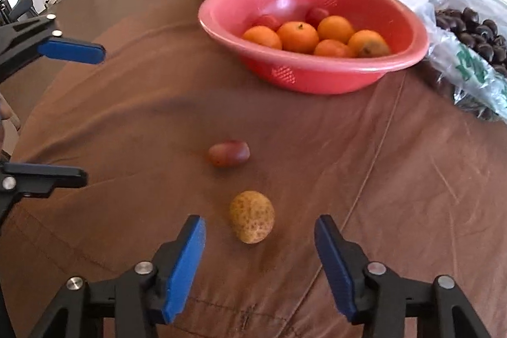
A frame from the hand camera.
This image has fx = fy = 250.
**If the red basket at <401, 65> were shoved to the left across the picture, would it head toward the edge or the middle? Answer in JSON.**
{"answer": "the middle"}

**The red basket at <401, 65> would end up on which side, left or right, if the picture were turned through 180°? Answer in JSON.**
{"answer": "left"}

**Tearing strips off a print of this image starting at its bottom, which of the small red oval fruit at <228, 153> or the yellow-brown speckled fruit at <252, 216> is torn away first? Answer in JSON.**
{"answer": "the yellow-brown speckled fruit"}

